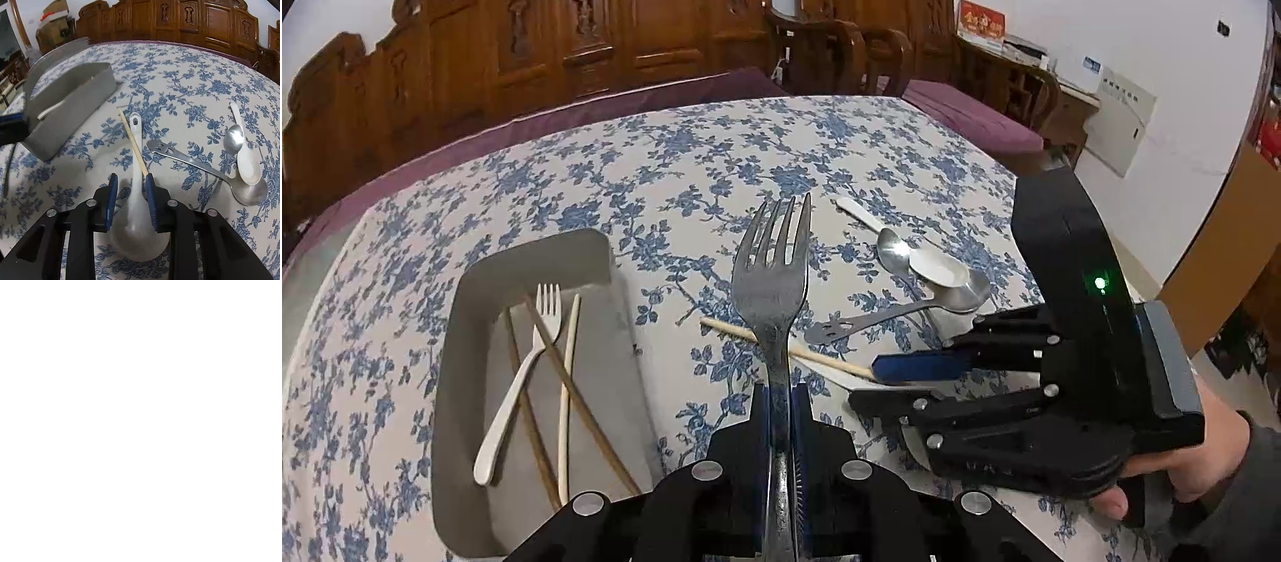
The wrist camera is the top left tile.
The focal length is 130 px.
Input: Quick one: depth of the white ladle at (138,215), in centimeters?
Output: roughly 10.2 centimeters
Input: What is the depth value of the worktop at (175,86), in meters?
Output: roughly 0.238 meters
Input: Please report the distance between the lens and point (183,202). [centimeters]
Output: roughly 11.8 centimeters
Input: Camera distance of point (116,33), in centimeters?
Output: roughly 108.1 centimeters
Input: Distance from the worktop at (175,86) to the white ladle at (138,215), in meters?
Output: roughly 0.229 meters
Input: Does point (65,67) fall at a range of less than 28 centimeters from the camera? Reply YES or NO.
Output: NO
